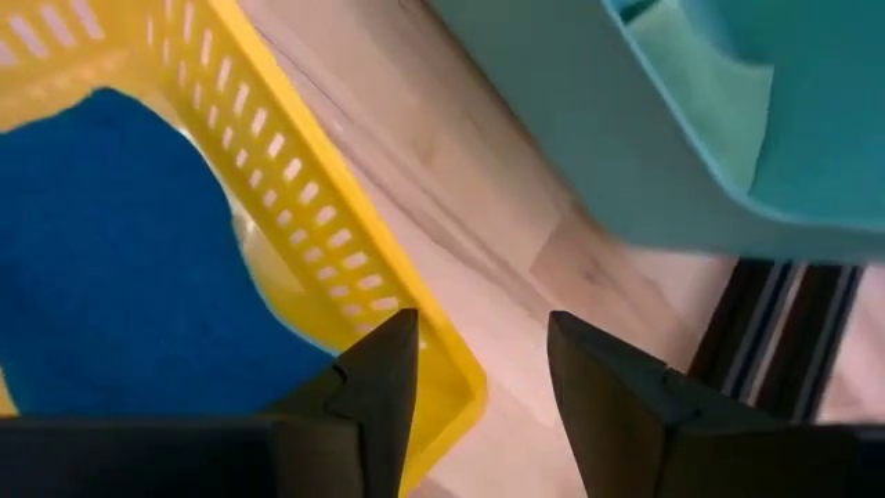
In the camera's view, which way, left or right, should the blue sponge located at <112, 263> be pushed to move it away from the gripper?
=> Left
To slide the blue sponge located at <112, 263> away from the centre of the photo, which side of it should you push on, left or right?
=> Right
